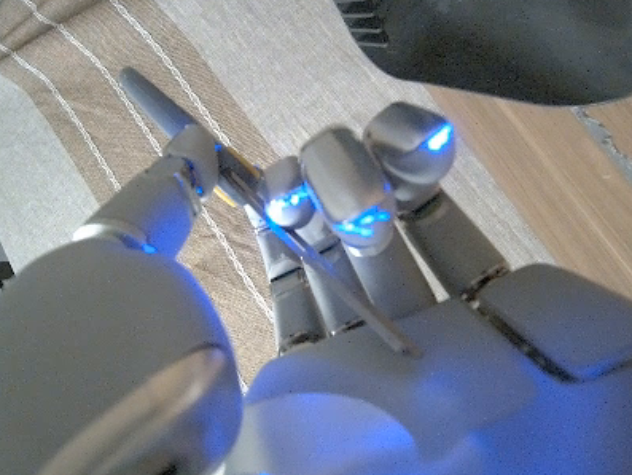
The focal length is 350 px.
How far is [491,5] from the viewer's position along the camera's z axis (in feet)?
0.794

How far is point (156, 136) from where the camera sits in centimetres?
64.0

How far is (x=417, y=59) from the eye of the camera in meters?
0.275

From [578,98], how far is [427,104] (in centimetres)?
35.9

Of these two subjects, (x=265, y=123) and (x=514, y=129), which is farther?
(x=265, y=123)

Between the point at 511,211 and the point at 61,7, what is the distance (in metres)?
0.903

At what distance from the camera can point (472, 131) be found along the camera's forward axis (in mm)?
465

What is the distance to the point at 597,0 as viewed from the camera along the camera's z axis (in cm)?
17.6

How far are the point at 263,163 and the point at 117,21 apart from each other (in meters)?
0.400

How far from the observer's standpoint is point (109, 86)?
668mm

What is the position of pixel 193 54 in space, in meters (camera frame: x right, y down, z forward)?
(-0.218, -0.298, 0.621)

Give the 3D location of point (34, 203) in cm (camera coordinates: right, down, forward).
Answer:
(-57.6, -6.5, 71.2)

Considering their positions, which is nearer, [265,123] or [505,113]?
[505,113]

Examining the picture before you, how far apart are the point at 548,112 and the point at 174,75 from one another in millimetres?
588

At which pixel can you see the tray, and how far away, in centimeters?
[526,18], 21.9 centimeters

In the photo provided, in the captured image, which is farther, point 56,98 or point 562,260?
point 56,98

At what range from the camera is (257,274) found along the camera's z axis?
57.7 cm

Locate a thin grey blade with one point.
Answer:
(153, 102)

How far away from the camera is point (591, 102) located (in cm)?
18.7
